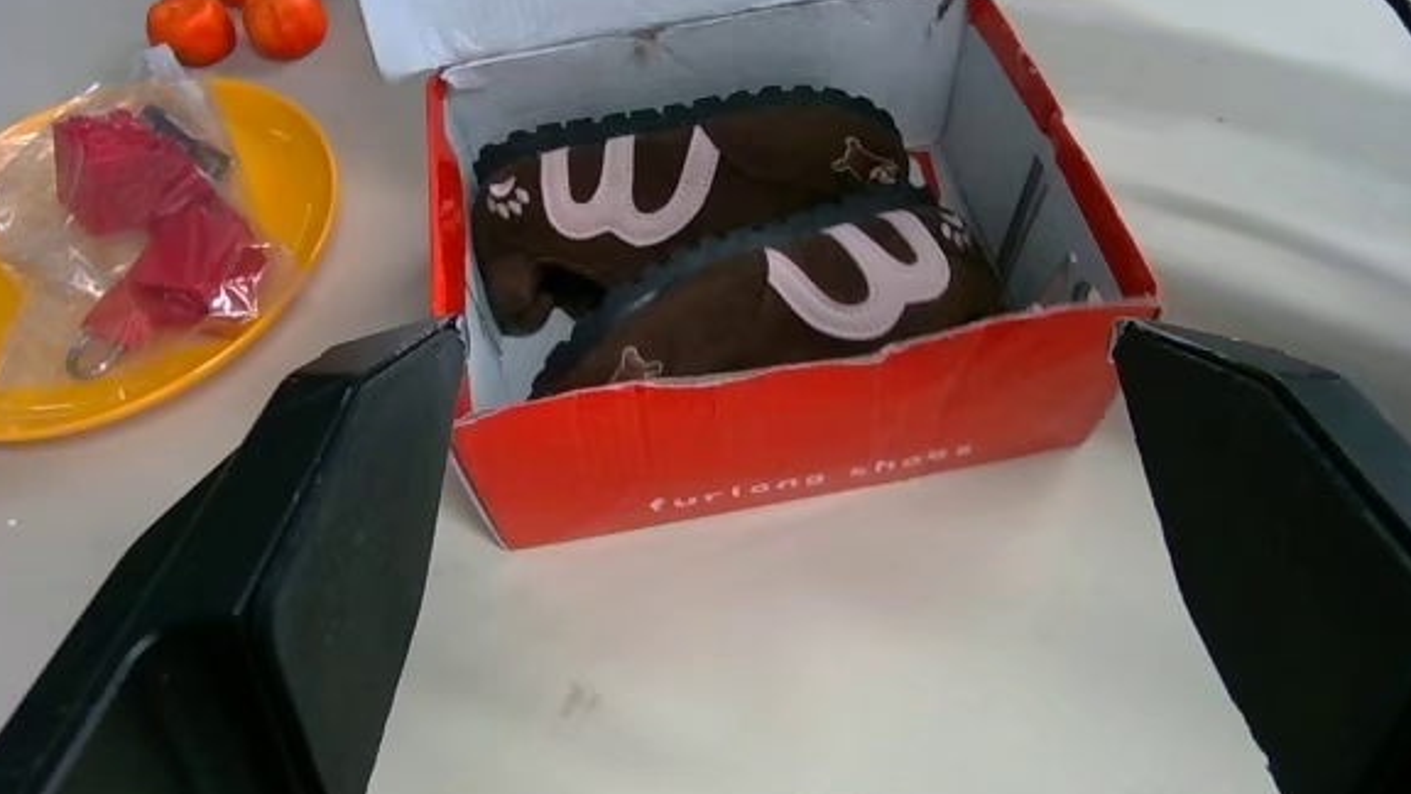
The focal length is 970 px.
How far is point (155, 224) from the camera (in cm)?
37.6
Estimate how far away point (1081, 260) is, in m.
0.307
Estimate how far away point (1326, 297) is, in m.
0.364
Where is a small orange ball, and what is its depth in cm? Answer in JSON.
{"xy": [187, 20], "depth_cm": 48.5}
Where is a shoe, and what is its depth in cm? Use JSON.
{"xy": [819, 287], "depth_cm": 30.0}
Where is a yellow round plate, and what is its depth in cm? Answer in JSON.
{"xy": [280, 143], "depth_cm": 43.9}
